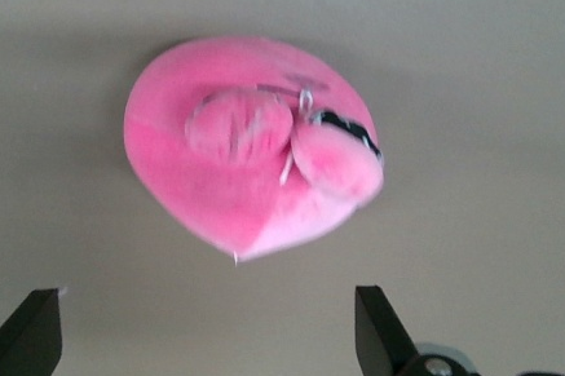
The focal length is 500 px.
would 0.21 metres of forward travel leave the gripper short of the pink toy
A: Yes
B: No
B
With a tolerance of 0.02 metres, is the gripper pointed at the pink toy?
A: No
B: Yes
A
